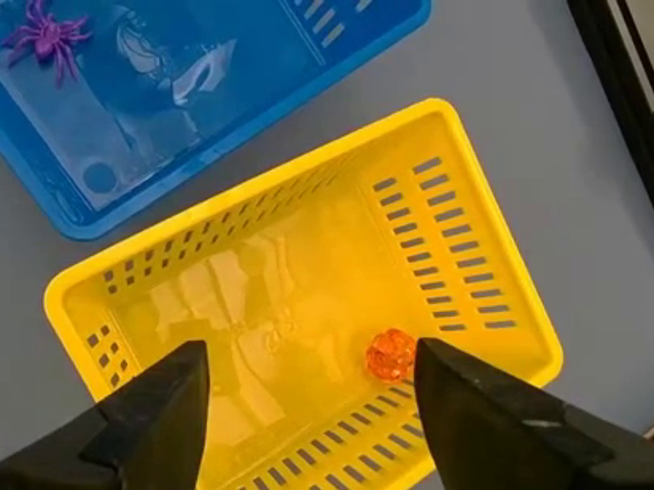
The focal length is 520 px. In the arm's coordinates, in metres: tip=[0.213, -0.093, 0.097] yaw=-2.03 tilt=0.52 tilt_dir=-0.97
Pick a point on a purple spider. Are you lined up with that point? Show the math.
Purple spider: at (53, 37)
Going straight down, the gripper lands at: (217, 352)
Gap right in the picture ≈ -0.066 m
Gap up in the picture ≈ 0.120 m
Picture right, in the arm's axes = (cos(yaw), sin(yaw)) = (cos(-2.03), sin(-2.03)) = (-0.443, -0.896)
Picture up, in the arm's axes = (-sin(yaw), cos(yaw)) = (0.896, -0.443)
Move = gap right × picture right + gap up × picture up = -0.066 × (-0.443, -0.896) + 0.120 × (0.896, -0.443) = (0.137, 0.006) m
New position = tip + move = (0.213, -0.093) + (0.137, 0.006) = (0.350, -0.087) m
Length of the move = √(0.137² + 0.006²) = 0.137 m
Lined up (within 0.02 m)? 0.137 ≥ 0.02, so no
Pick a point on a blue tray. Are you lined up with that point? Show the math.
Blue tray: at (198, 66)
Going straight down, the gripper lands at: (217, 352)
Gap right in the picture ≈ -0.010 m
Gap up in the picture ≈ 0.118 m
Picture right, in the arm's axes = (cos(yaw), sin(yaw)) = (cos(-2.03), sin(-2.03)) = (-0.443, -0.896)
Picture up, in the arm's axes = (-sin(yaw), cos(yaw)) = (0.896, -0.443)
Move = gap right × picture right + gap up × picture up = -0.010 × (-0.443, -0.896) + 0.118 × (0.896, -0.443) = (0.110, -0.043) m
New position = tip + move = (0.213, -0.093) + (0.110, -0.043) = (0.323, -0.136) m
Length of the move = √(0.110² + (-0.043)²) = 0.118 m
Lined up (within 0.02 m)? 0.118 ≥ 0.02, so no
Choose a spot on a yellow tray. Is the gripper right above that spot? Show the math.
Yellow tray: at (354, 245)
Going straight down, the gripper lands at: (217, 352)
Gap right in the picture ≈ 0.061 m
Gap up in the picture ≈ 0.046 m
Picture right, in the arm's axes = (cos(yaw), sin(yaw)) = (cos(-2.03), sin(-2.03)) = (-0.443, -0.896)
Picture up, in the arm's axes = (-sin(yaw), cos(yaw)) = (0.896, -0.443)
Move = gap right × picture right + gap up × picture up = 0.061 × (-0.443, -0.896) + 0.046 × (0.896, -0.443) = (0.014, -0.075) m
New position = tip + move = (0.213, -0.093) + (0.014, -0.075) = (0.227, -0.168) m
Length of the move = √(0.014² + (-0.075)²) = 0.076 m
Lined up (within 0.02 m)? 0.076 ≥ 0.02, so no
